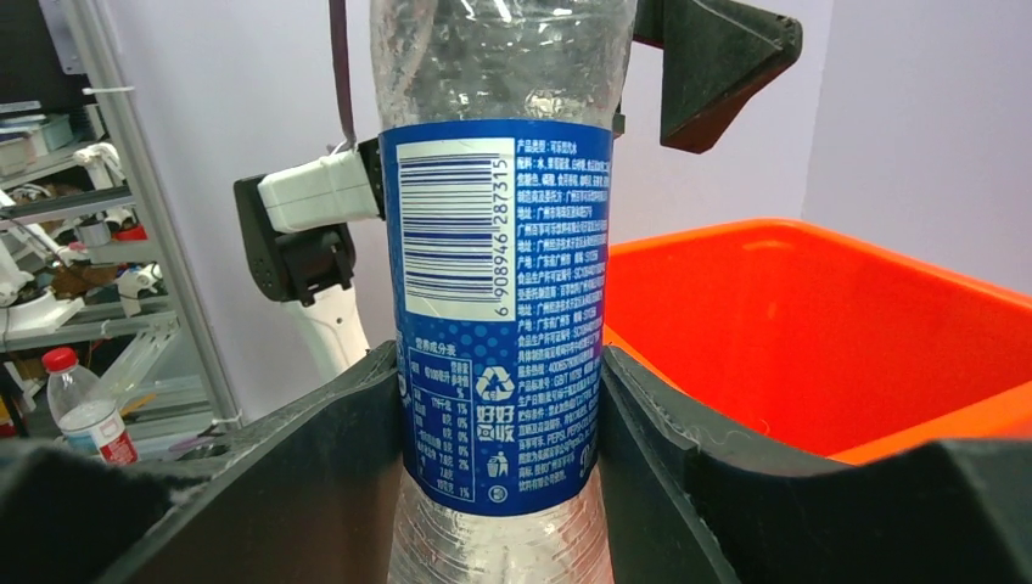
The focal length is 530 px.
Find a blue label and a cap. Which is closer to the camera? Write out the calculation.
Blue label: at (495, 183), depth ≈ 9.4 cm
Cap: at (59, 359), depth ≈ 66.7 cm
Depths: 9.4 < 66.7
Closer: blue label
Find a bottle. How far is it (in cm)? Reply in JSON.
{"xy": [84, 408], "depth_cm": 70.6}
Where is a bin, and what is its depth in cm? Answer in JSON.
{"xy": [843, 346], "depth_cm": 48.8}
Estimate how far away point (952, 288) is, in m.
0.396
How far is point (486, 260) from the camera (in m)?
0.098
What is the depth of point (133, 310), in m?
1.230
